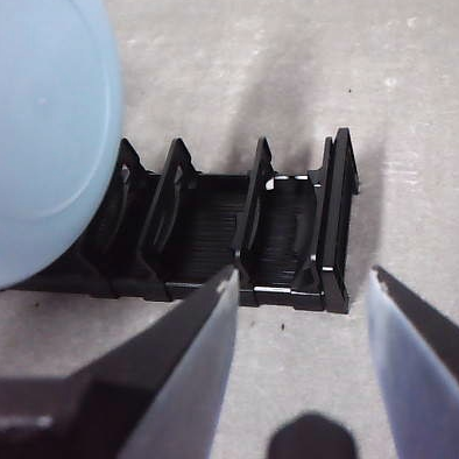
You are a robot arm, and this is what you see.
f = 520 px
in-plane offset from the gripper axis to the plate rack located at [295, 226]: Left 0.7 centimeters, down 12.3 centimeters
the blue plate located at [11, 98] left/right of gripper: Left
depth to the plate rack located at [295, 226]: 43.5 centimeters
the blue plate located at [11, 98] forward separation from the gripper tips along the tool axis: 13.4 centimeters
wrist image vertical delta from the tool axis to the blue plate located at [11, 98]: Up 1.7 centimeters
